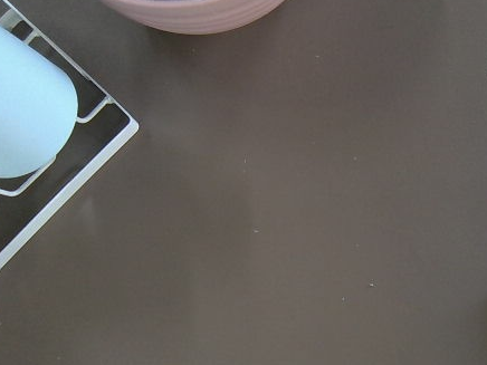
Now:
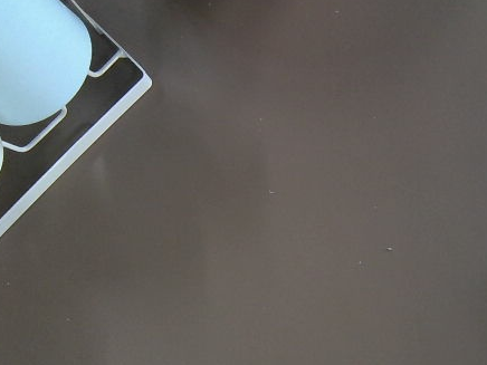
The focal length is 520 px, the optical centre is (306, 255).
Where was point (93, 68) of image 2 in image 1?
[81, 115]
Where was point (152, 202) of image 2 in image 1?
[140, 243]
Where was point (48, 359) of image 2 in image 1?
out of view
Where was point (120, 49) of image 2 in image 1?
[107, 95]
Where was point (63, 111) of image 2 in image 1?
[53, 158]
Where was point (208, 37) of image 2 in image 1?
[193, 81]
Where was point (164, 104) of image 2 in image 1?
[151, 147]
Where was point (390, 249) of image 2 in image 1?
[372, 285]
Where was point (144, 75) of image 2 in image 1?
[131, 120]
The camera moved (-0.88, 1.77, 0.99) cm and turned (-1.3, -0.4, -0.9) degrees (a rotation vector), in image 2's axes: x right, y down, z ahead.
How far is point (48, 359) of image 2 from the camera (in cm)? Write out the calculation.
In image 1: out of view, so can't triangulate
Depth by eye: about 35.8 cm
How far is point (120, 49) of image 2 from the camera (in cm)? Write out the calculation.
In image 1: (107, 95)
Lens distortion: small
Without the rotation = (107, 95) rotated by (1.3, 0.4, 0.9) degrees = (112, 79)
Shift in y = 79 - 49 = 30 px
Pixels from centre = 79 - 255 = -176 px
Depth = (focal length * move down - pixels from centre * move ahead) / shift = (520 * 1.77 - (-176) * 0.99) / 30 = (920.4 - (-174.24)) / 30 = 1094.64 / 30 = 36.5 cm
